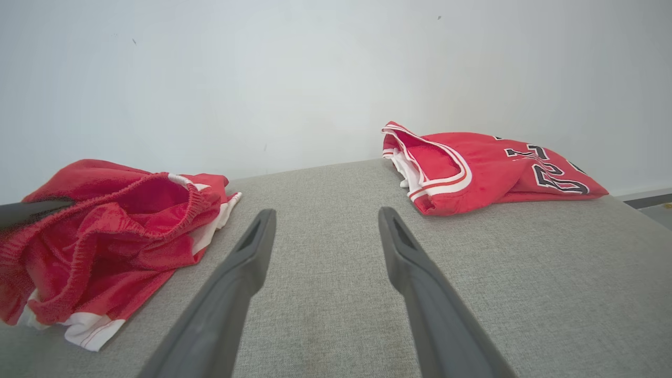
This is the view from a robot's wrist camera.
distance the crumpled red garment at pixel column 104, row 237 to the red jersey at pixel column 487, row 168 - 38 centimetres.
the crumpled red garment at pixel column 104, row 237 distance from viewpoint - 20 centimetres.
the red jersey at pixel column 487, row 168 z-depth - 29 centimetres.
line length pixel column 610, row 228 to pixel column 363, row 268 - 24 centimetres.
